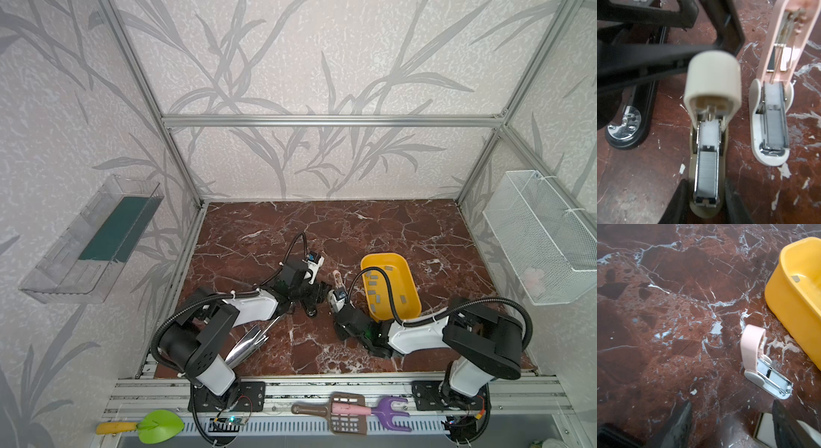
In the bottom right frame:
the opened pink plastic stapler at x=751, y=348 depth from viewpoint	0.099 m
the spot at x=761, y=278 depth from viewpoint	0.223 m
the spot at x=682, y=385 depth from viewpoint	0.144 m
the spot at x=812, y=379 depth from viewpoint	0.163 m
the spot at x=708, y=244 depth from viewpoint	0.232 m
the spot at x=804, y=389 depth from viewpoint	0.156 m
